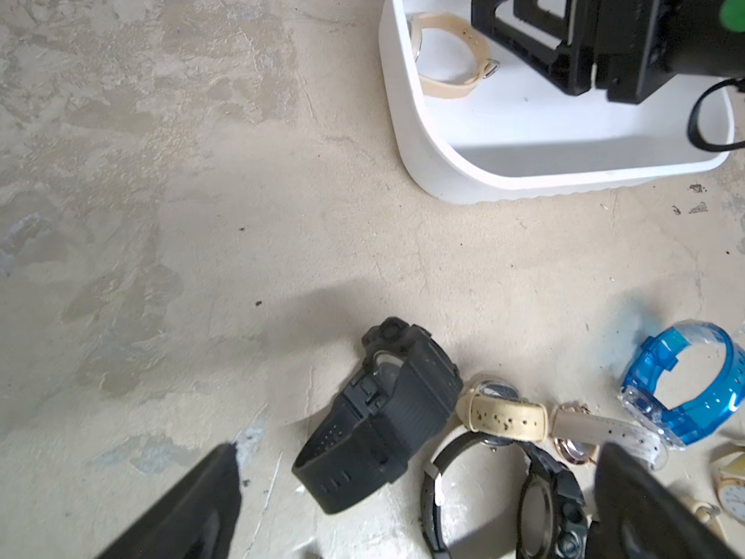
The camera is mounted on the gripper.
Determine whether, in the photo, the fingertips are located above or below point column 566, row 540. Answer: Above.
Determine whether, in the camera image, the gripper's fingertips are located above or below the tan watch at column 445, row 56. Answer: Below.
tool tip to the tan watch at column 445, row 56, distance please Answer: 24.9 cm.
